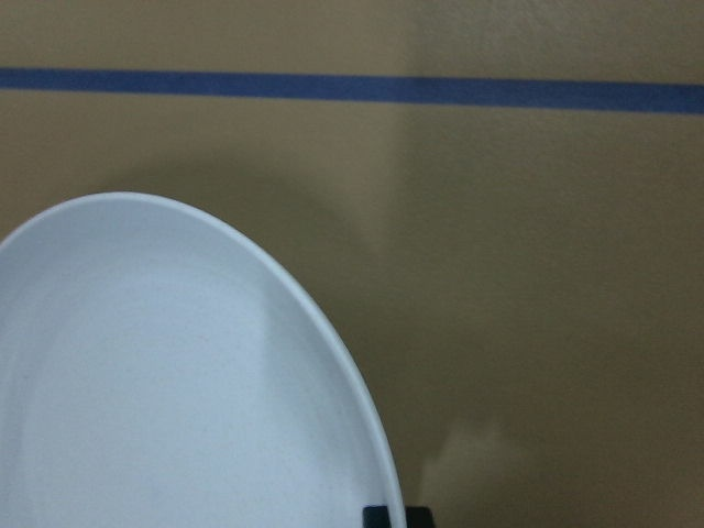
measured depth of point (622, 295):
17.6 cm
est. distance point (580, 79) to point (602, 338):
9.1 cm
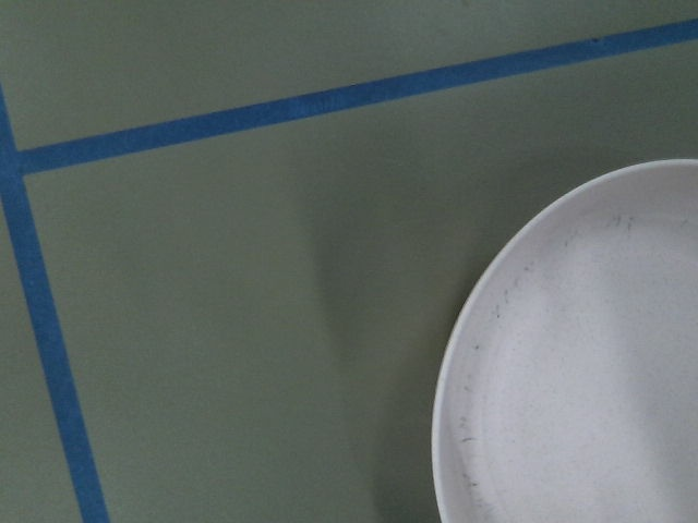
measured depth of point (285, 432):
19.9 cm
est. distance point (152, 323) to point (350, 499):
10.4 cm
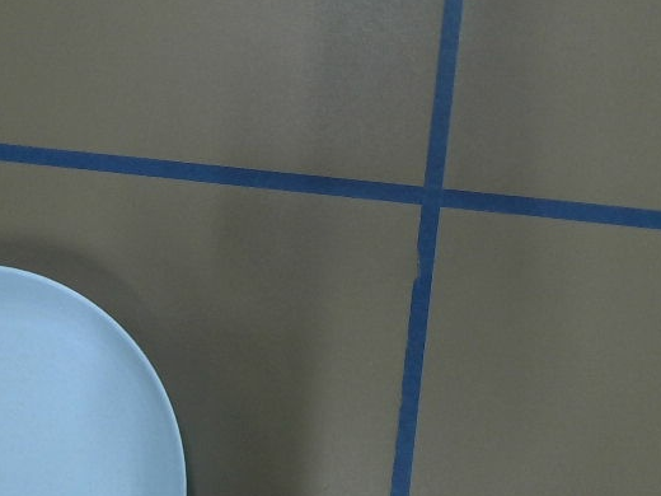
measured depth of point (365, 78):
32.8 cm
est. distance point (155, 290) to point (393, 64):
18.2 cm
